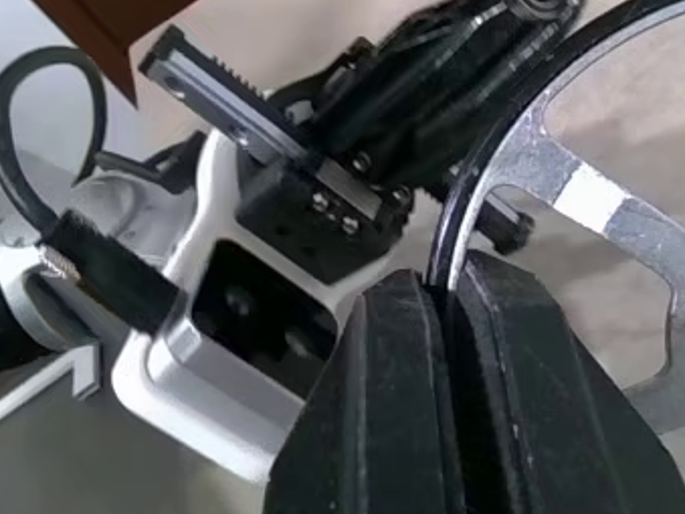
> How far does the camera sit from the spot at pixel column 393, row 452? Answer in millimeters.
It's about 63 millimeters away.
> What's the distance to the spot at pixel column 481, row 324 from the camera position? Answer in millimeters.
I'd say 78 millimeters.
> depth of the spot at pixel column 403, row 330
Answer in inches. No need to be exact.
3 inches, roughly.
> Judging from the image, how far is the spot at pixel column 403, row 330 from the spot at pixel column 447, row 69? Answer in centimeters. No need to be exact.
11 centimeters
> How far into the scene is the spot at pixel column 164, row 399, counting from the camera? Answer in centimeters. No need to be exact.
Estimated at 17 centimeters.
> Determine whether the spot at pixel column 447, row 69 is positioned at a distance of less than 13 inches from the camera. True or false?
true
